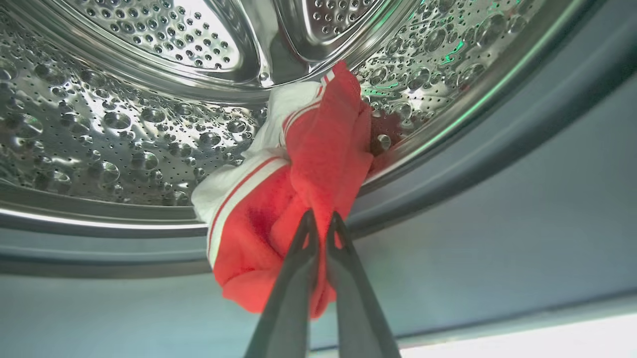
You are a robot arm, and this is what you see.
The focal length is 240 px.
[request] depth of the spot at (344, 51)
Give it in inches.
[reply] 12.1 in
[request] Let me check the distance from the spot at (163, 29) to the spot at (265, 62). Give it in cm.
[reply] 12.5 cm
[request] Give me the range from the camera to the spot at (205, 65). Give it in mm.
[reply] 320 mm
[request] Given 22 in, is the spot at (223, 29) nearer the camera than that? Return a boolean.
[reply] true
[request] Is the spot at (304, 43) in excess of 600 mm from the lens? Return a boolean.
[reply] false
